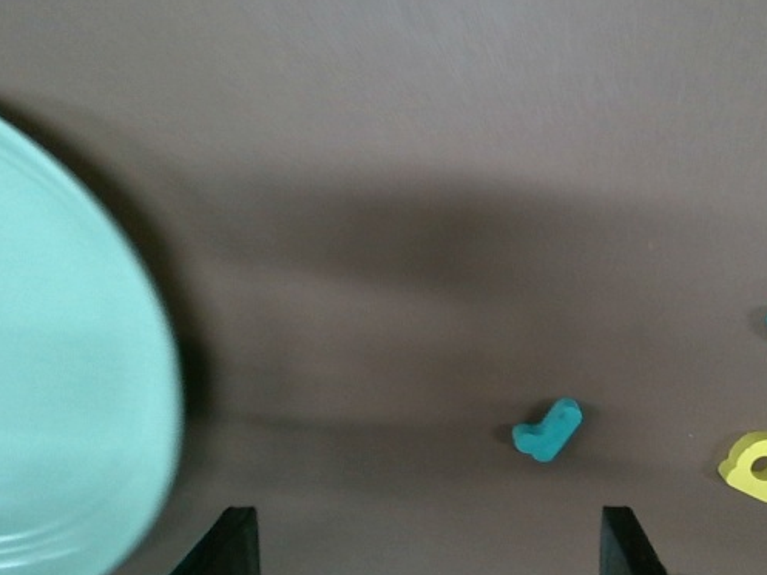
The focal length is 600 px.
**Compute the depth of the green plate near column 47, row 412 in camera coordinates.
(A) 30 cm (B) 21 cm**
(B)

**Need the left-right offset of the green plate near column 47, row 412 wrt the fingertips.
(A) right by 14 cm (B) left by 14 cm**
(B)

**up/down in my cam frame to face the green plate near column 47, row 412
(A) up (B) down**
(A)

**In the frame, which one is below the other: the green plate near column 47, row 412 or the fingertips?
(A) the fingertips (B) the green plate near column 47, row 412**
(A)

